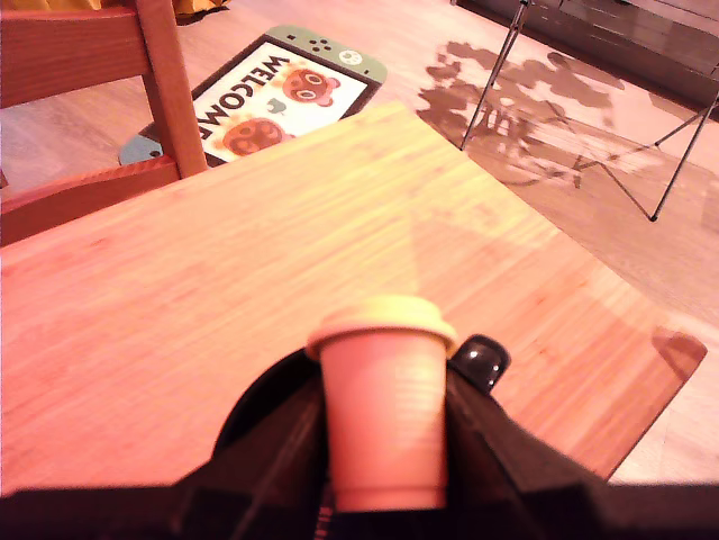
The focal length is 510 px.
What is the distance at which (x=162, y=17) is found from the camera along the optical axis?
1.286ft

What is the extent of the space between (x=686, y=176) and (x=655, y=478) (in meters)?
1.117

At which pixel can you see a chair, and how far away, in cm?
(96, 52), 38.0 cm

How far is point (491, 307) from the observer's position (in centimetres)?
28.1

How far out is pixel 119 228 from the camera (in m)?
0.273

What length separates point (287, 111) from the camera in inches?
58.60

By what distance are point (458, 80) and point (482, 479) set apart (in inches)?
72.73

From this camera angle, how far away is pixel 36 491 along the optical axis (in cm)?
5.6

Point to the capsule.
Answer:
(382, 399)

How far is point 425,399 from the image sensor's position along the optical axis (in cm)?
10.4

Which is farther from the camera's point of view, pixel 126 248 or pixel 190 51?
pixel 190 51

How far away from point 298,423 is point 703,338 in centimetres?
151.5

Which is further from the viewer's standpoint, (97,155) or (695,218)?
(695,218)

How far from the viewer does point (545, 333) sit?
276 mm

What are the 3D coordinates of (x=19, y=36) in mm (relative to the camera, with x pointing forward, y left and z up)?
(343, 233, 161)

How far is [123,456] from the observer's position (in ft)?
0.676

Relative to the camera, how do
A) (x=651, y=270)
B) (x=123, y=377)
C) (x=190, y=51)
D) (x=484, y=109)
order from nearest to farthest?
(x=123, y=377) → (x=651, y=270) → (x=190, y=51) → (x=484, y=109)

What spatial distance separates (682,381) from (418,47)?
180.0 cm

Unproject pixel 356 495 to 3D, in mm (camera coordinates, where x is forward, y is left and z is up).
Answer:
(99, 1, -43)
